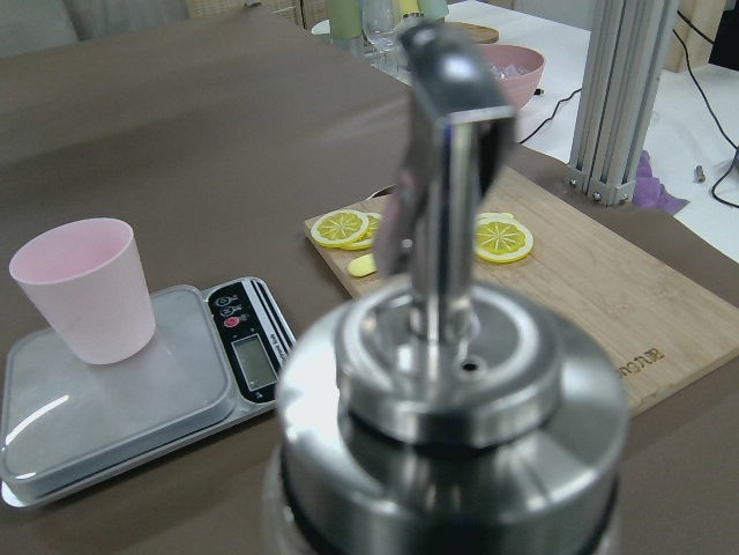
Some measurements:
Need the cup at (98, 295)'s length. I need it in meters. I'd put the cup at (98, 295) at 0.100 m.
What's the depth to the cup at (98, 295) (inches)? The camera is 13.2 in from the cup at (98, 295).
